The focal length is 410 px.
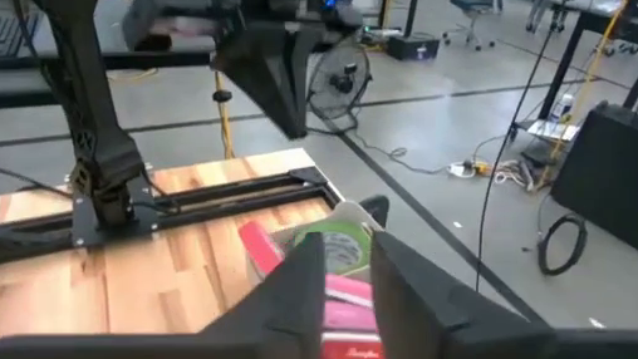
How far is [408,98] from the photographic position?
3.613 metres

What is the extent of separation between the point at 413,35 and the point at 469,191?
2950 mm

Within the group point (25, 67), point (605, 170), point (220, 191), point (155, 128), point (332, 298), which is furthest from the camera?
point (155, 128)

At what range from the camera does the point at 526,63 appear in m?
4.877

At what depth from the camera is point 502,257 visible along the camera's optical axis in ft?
6.459

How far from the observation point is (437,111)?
3.429 meters

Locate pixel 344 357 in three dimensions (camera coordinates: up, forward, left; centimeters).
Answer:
(-19.2, 43.8, -2.8)

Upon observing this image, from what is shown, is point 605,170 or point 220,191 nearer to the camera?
point 220,191

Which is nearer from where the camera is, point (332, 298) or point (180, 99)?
point (332, 298)

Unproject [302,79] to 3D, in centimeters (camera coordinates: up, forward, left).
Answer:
(7.2, 29.4, 1.2)

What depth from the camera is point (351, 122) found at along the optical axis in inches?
121.02

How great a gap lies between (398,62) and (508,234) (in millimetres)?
2795

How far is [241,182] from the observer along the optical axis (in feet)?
2.541

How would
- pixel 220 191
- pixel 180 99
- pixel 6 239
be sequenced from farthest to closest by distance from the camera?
pixel 180 99
pixel 220 191
pixel 6 239

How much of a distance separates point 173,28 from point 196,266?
446mm

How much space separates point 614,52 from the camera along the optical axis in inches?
176.27

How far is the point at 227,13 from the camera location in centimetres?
26.3

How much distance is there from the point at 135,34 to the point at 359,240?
458 mm

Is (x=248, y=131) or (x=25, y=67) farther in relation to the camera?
(x=248, y=131)

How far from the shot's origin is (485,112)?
352.8cm

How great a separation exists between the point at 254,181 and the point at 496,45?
18.137ft

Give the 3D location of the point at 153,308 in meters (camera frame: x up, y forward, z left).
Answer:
(-0.174, 0.544, 0.223)

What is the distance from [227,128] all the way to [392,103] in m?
2.400
